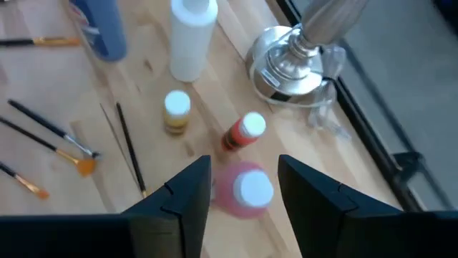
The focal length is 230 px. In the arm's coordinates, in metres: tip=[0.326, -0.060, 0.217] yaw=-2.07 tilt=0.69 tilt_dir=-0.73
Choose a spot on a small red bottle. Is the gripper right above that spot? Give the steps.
Small red bottle: at (242, 134)
Where the gripper would land: (205, 189)
Error right in the picture ≈ 0.033 m
Error up in the picture ≈ 0.058 m
Picture right, in the arm's axes = (cos(yaw), sin(yaw)) = (cos(-2.07), sin(-2.07)) = (-0.479, -0.878)
Picture up, in the arm's axes = (-sin(yaw), cos(yaw)) = (0.878, -0.479)
Move = error right * picture right + error up * picture up = 0.033 * (-0.479, -0.878) + 0.058 * (0.878, -0.479) = (0.035, -0.057) m
Goal = tip + move = (0.326, -0.060) + (0.035, -0.057) = (0.361, -0.117) m
Distance to move = sqrt(0.035^2 + (-0.057)^2) = 0.067 m
Lined up (within 0.02 m)? 0.067 >= 0.02, so no
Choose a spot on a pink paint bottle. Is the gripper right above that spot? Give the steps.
Pink paint bottle: at (246, 190)
Where the gripper would land: (205, 189)
Error right in the picture ≈ 0.017 m
Error up in the picture ≈ -0.008 m
Picture right, in the arm's axes = (cos(yaw), sin(yaw)) = (cos(-2.07), sin(-2.07)) = (-0.479, -0.878)
Picture up, in the arm's axes = (-sin(yaw), cos(yaw)) = (0.878, -0.479)
Move = error right * picture right + error up * picture up = 0.017 * (-0.479, -0.878) + (-0.008) * (0.878, -0.479) = (-0.015, -0.011) m
Goal = tip + move = (0.326, -0.060) + (-0.015, -0.011) = (0.311, -0.071) m
Distance to move = sqrt((-0.015)^2 + (-0.011)^2) = 0.019 m
Lined up (within 0.02 m)? 0.019 < 0.02, so yes
